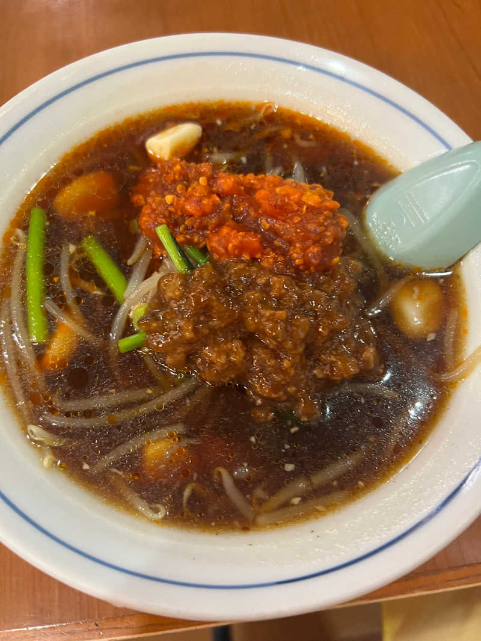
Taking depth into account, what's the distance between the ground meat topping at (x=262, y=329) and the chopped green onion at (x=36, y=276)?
around 9.0 centimetres
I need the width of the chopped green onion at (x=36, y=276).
around 0.6 centimetres
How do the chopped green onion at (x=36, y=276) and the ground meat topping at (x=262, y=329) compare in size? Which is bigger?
the ground meat topping
